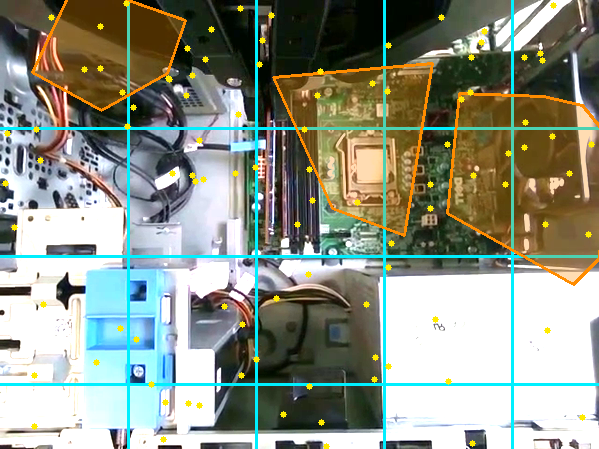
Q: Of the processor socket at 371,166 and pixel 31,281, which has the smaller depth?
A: Pixel 31,281
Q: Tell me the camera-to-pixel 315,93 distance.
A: 0.359 m
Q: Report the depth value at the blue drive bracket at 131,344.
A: 0.197 m
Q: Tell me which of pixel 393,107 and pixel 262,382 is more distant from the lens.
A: Pixel 393,107
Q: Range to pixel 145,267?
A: 0.203 m
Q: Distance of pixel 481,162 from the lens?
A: 0.356 m
